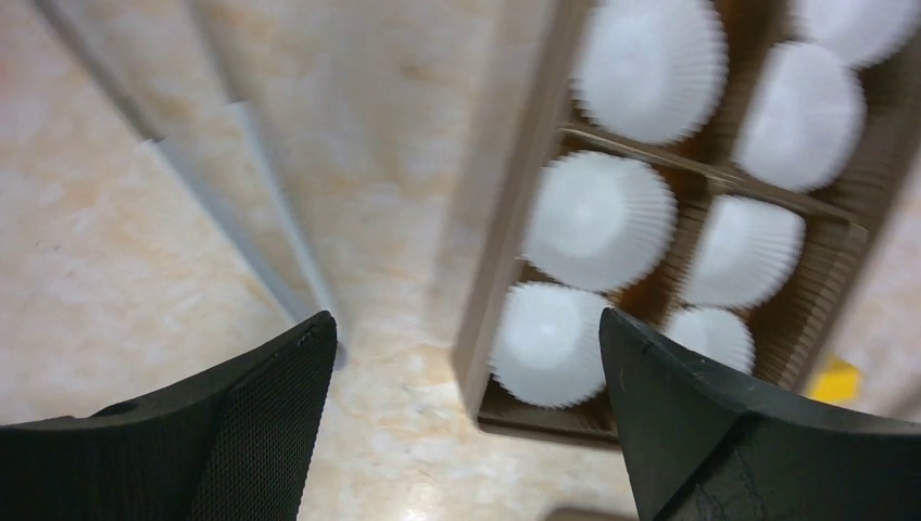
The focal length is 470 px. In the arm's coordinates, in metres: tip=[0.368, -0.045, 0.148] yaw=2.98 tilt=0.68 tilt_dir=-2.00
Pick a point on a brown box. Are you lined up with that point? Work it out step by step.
Brown box: at (845, 208)
Where the gripper would land if it went straight down: (422, 247)
Gap right in the picture ≈ 0.235 m
Gap up in the picture ≈ 0.023 m
Picture right, in the arm's axes = (cos(yaw), sin(yaw)) = (cos(2.98), sin(2.98)) = (-0.987, 0.161)
Picture up, in the arm's axes = (-sin(yaw), cos(yaw)) = (-0.161, -0.987)
Move = gap right × picture right + gap up × picture up = 0.235 × (-0.987, 0.161) + 0.023 × (-0.161, -0.987) = (-0.236, 0.015) m
New position = tip + move = (0.368, -0.045) + (-0.236, 0.015) = (0.132, -0.030) m
Distance to move = √((-0.236)² + 0.015²) = 0.236 m
Lined up (within 0.02 m)? 0.236 ≥ 0.02, so no
